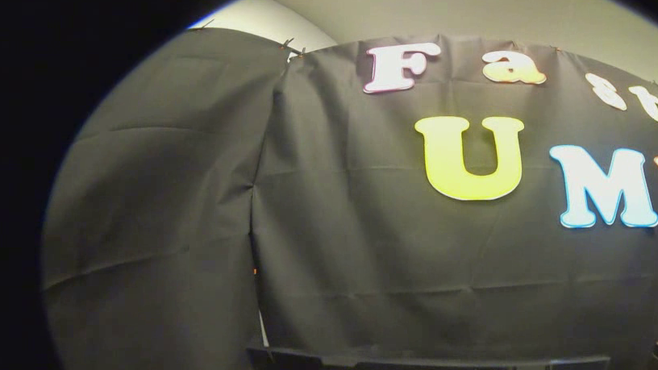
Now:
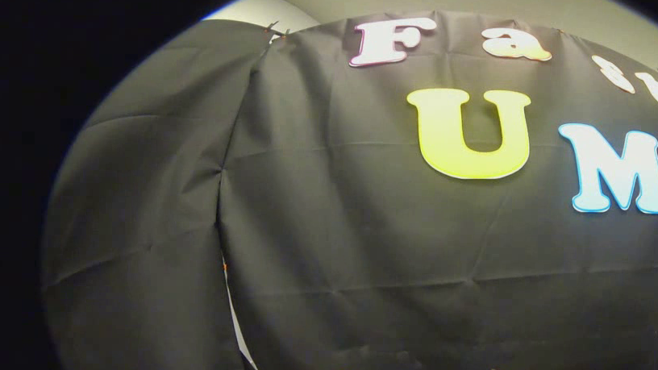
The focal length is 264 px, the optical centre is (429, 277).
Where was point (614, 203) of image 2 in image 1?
[599, 219]
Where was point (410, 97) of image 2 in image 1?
[417, 125]
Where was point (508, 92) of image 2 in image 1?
[504, 118]
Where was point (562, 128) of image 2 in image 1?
[553, 150]
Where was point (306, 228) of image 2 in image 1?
[327, 240]
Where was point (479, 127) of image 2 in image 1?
[478, 153]
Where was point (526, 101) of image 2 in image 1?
[520, 126]
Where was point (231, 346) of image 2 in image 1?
[257, 341]
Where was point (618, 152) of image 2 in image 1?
[605, 171]
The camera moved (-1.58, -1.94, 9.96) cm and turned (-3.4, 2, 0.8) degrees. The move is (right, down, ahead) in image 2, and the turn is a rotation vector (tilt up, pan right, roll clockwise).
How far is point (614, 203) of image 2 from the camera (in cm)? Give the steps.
Same point in image 1: (599, 219)
Lens distortion: too large to triangulate
Depth by eye ≈ 56.8 cm
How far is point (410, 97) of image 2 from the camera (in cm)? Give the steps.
Same point in image 1: (417, 125)
Lens distortion: too large to triangulate
Depth by eye ≈ 53.7 cm
